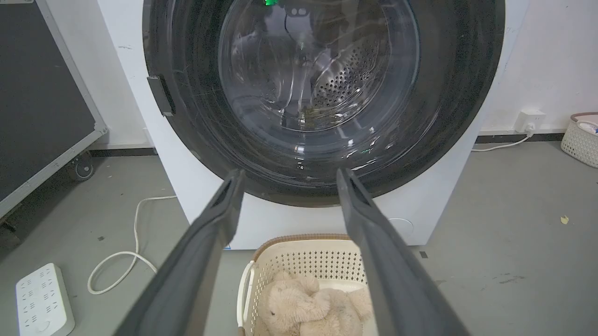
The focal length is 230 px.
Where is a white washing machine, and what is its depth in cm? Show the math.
Pixel: (308, 87)
Edge pixels: (146, 124), (480, 124)
Apparent span = 480 − 146 = 334 px
Actual span ≈ 59.7 cm
Distance = focal length × actual span / apparent span = 230 × 59.7 / 334 = 41.1 cm
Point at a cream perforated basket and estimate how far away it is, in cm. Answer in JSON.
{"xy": [320, 255], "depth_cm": 51.9}
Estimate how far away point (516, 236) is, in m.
0.64
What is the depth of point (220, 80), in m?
0.37
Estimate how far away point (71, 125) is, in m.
0.87
